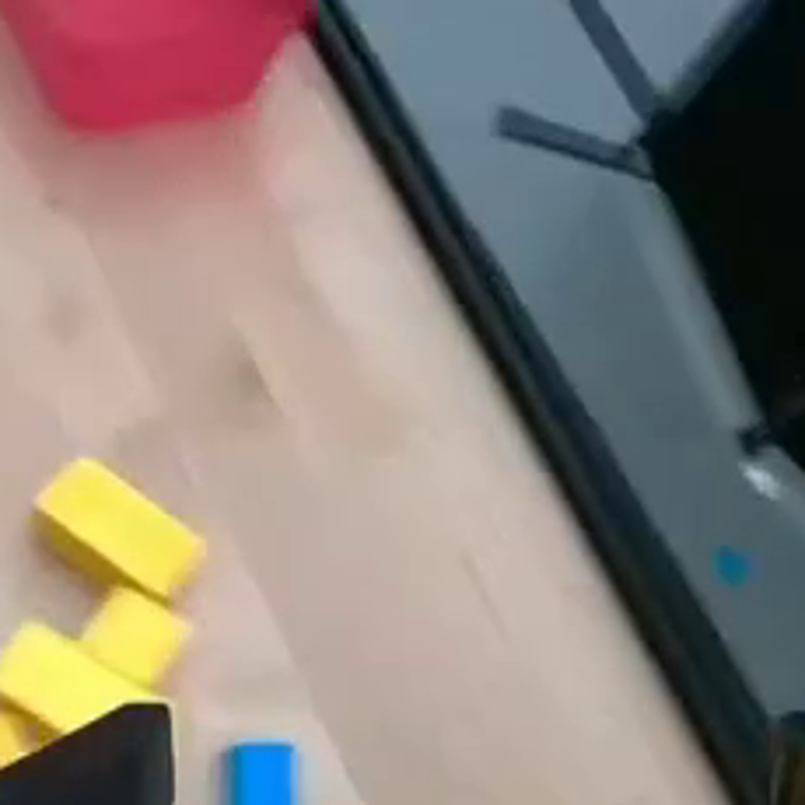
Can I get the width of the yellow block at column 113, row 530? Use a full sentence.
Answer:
The breadth of the yellow block at column 113, row 530 is about 0.036 m.
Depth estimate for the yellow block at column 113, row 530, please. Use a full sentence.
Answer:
Seen from the camera, the yellow block at column 113, row 530 lies at a depth of 0.443 m.
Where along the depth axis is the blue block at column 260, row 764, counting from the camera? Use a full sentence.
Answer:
The blue block at column 260, row 764 is at a depth of 0.437 m.
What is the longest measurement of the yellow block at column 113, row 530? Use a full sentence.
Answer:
The longest visible dimension of the yellow block at column 113, row 530 is 0.063 m.
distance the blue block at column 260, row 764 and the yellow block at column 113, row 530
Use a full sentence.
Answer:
The straight-line distance between the blue block at column 260, row 764 and the yellow block at column 113, row 530 is 0.108 m.
